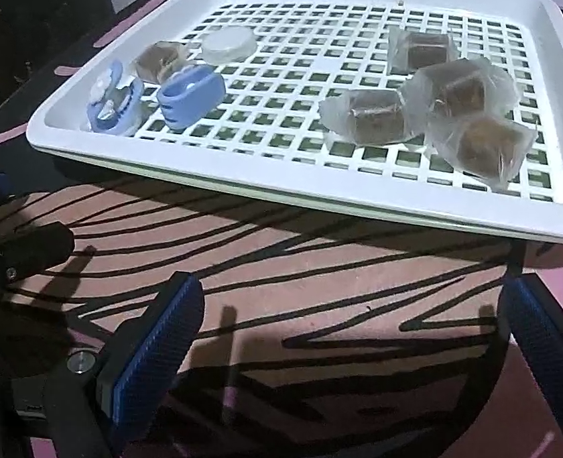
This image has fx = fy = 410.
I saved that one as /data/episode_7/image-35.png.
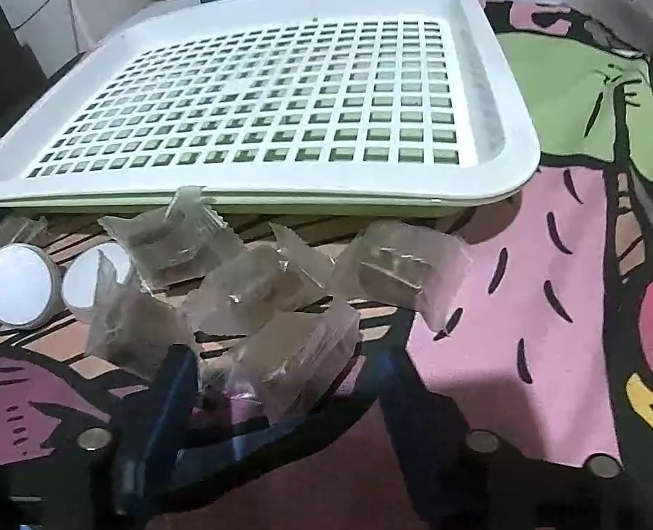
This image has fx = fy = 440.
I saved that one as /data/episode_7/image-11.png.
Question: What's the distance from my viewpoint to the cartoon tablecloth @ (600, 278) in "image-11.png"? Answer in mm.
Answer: I'd estimate 143 millimeters.

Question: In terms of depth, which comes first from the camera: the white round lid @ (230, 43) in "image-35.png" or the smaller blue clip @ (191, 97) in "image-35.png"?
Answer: Closer: the smaller blue clip

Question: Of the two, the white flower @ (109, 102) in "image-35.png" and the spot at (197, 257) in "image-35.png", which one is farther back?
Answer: Looks like the white flower @ (109, 102) in "image-35.png".

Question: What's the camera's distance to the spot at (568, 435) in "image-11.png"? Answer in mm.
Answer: That's 111 millimeters.

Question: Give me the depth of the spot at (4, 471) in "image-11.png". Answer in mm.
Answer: Roughly 59 millimeters from the viewpoint.

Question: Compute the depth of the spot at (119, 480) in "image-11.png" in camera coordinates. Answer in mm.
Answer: Roughly 65 millimeters.

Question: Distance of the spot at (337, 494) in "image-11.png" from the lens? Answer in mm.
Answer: It's 114 millimeters away.

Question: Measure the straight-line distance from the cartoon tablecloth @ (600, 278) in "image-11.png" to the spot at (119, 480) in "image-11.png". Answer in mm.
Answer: Somewhere around 165 millimeters.

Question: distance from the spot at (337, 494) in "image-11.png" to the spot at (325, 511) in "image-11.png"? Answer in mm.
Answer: Somewhere around 6 millimeters.

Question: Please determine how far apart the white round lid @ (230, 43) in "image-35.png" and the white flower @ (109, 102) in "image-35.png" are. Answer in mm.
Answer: Straight line: 95 millimeters.

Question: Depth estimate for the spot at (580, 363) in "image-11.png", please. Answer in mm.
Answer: That's 125 millimeters.

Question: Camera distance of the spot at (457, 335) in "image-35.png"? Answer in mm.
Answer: The spot at (457, 335) in "image-35.png" sits about 137 millimeters away.

